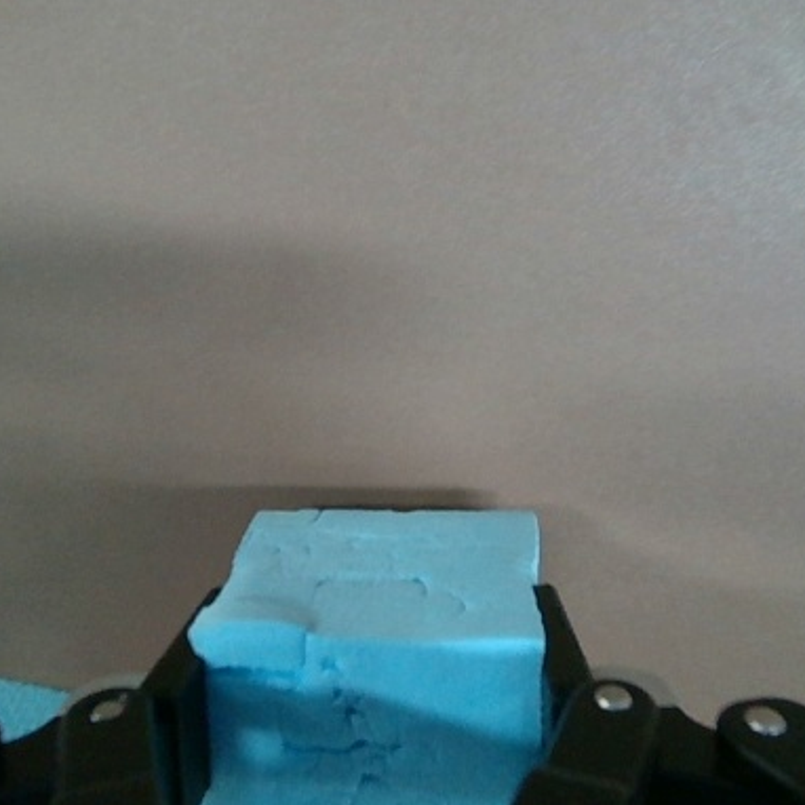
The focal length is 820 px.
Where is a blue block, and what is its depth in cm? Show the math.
Location: (369, 643)
Edges: (209, 666), (540, 666)
Apparent size = 540 - 209 = 331 px
Real size: about 5.3 cm
Depth = focal length * real size / apparent size = 820 * 5.3 / 331 = 13.1 cm
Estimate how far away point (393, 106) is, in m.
0.188
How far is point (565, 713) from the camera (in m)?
0.113
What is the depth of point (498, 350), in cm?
19.6
